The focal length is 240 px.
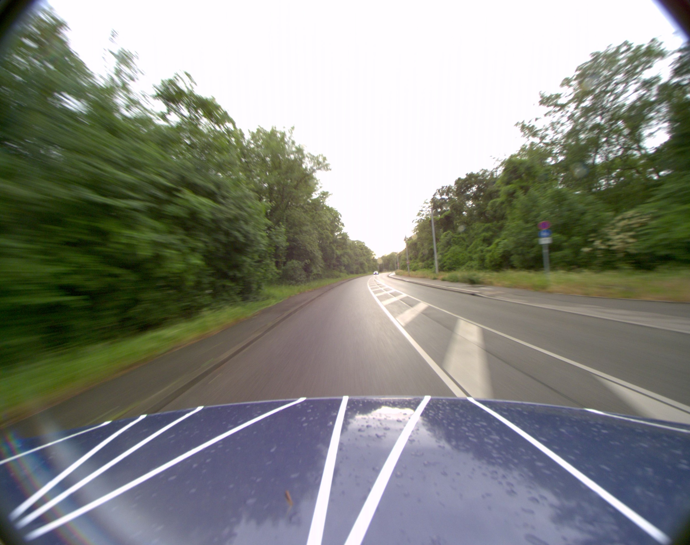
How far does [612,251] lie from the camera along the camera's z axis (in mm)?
14161

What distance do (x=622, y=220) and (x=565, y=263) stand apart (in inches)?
140

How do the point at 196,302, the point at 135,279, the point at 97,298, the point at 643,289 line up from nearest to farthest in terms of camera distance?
the point at 97,298 → the point at 135,279 → the point at 196,302 → the point at 643,289

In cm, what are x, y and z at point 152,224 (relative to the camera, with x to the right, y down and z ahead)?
(-579, -151, 722)

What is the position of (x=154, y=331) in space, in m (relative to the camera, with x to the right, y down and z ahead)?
(-5.92, 1.73, 7.49)

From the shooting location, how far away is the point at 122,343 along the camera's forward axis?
6401mm

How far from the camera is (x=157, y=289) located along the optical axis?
21.0 ft

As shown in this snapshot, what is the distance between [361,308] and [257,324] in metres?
4.99

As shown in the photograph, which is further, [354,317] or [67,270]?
[354,317]

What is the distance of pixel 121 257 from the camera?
530 centimetres

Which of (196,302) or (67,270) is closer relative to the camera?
(67,270)

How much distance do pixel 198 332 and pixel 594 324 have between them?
10.5 metres

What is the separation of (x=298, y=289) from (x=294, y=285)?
2143 mm

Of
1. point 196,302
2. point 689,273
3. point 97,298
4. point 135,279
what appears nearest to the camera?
point 97,298

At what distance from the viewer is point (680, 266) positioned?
37.4 feet

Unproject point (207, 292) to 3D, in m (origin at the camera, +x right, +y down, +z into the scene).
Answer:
(-6.16, 0.75, 10.75)

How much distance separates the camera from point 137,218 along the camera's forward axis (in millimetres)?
6249

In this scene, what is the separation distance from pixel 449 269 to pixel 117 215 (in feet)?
107

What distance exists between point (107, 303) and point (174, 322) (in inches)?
93.6

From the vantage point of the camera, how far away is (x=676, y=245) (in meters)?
11.1

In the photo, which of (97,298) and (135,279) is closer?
(97,298)

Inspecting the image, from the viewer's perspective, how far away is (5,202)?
10.3ft

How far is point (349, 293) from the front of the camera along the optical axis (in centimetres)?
1915
